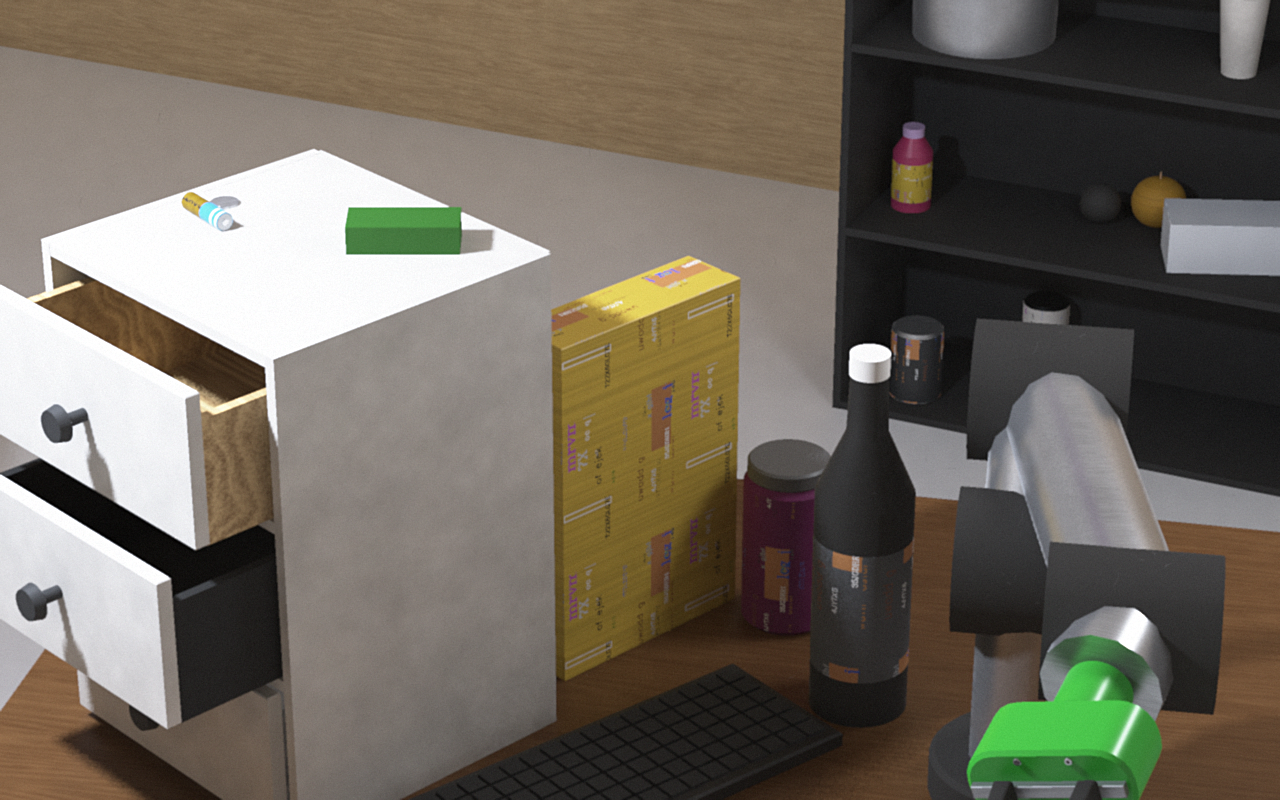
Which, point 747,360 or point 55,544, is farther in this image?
point 747,360

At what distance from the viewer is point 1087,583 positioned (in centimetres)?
206.8

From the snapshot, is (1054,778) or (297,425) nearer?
(1054,778)

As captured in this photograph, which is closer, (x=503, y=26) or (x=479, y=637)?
(x=479, y=637)

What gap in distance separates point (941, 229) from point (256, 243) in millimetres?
2242

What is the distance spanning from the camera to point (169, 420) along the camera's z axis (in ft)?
6.962

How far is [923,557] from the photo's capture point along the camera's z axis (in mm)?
2683

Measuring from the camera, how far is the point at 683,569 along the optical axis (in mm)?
2561

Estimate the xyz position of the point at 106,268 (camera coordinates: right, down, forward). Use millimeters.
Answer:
(-377, -93, 2255)

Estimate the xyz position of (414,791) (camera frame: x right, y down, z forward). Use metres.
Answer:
(-0.167, 0.291, 2.366)

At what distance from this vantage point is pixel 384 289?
7.296 feet

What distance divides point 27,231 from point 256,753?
2.965 m

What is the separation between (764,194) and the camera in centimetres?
525.1

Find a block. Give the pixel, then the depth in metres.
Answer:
(403, 231), 2.268 metres

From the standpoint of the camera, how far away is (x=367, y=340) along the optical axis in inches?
85.78

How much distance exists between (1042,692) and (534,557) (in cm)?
45.1

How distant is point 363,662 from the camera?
2.282 meters

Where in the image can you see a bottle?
[862, 561]

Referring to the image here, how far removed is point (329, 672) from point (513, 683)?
0.628 ft
